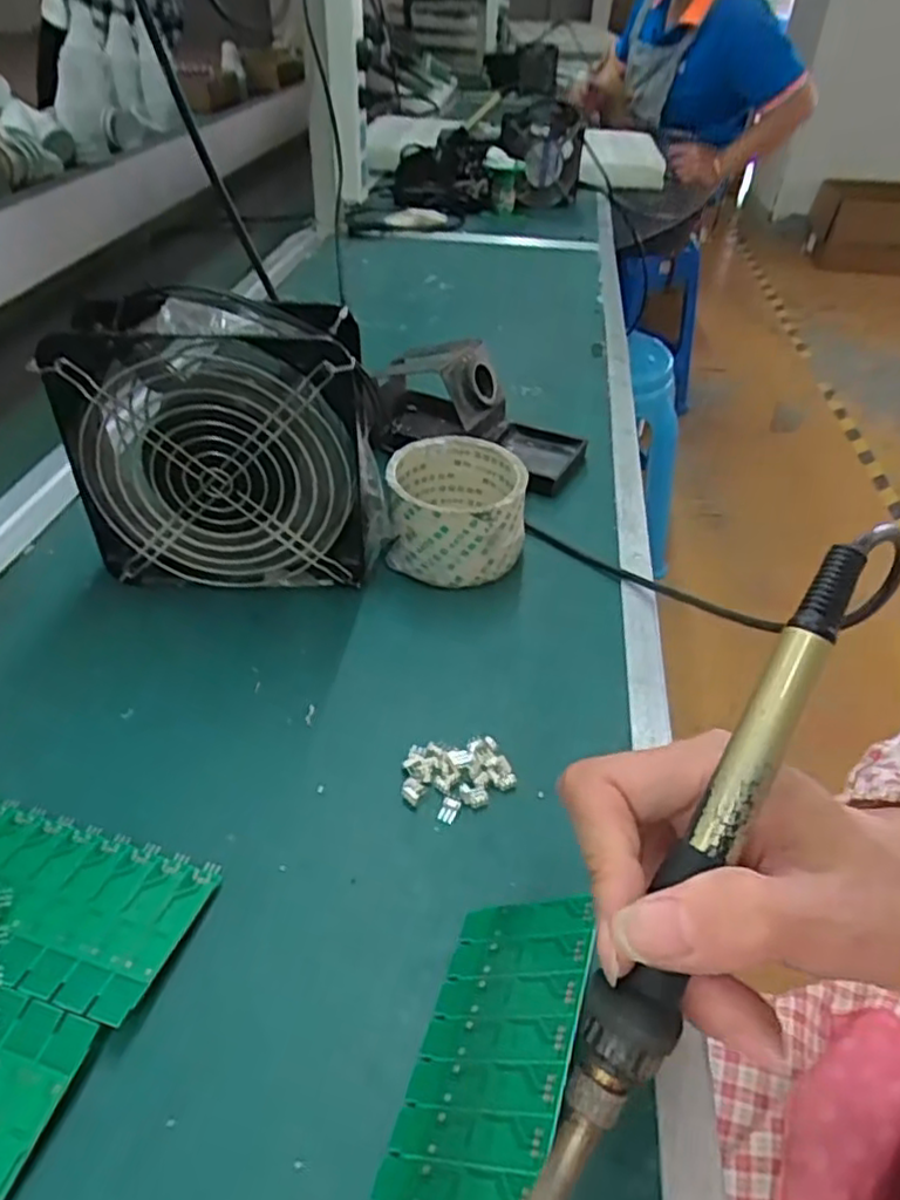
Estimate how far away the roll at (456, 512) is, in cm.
46.5
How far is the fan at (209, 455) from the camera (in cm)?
41.4
